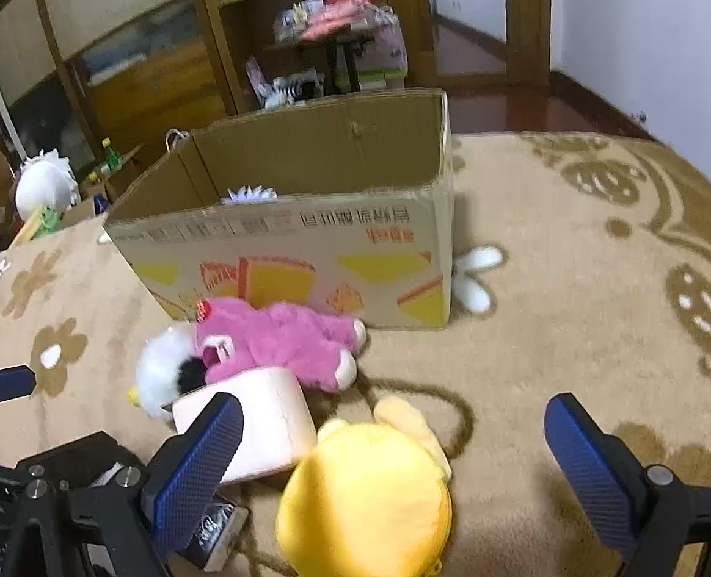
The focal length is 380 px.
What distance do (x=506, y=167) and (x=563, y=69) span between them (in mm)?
1861

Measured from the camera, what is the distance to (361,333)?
23.9cm

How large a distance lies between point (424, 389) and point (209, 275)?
159 mm

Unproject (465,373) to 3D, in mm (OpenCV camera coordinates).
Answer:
(65, 51, 215)

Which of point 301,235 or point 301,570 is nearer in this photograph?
point 301,570

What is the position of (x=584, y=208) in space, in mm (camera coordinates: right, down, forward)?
(201, -72, 285)

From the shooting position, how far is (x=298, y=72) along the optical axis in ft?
4.412

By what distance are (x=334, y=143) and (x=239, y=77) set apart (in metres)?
1.146

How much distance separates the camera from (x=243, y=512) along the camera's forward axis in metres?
0.182

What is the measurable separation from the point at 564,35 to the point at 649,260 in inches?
76.92

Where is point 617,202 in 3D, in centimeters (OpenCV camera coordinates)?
(24.4, -8.2, 28.6)

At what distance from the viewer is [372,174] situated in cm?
32.1

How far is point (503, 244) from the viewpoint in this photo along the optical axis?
0.279m

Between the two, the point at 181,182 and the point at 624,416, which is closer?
the point at 624,416

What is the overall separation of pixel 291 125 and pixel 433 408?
24.9 centimetres

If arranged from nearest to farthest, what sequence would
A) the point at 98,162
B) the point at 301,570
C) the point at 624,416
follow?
1. the point at 301,570
2. the point at 624,416
3. the point at 98,162

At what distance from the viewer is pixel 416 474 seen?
0.148 m

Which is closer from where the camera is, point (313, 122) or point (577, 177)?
point (313, 122)

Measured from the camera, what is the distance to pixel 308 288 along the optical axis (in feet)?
0.772

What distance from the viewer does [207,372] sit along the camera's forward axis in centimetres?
22.5

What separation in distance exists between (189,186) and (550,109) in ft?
5.841

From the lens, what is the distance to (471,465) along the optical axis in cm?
17.7

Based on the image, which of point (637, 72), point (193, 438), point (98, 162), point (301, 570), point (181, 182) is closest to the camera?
point (193, 438)
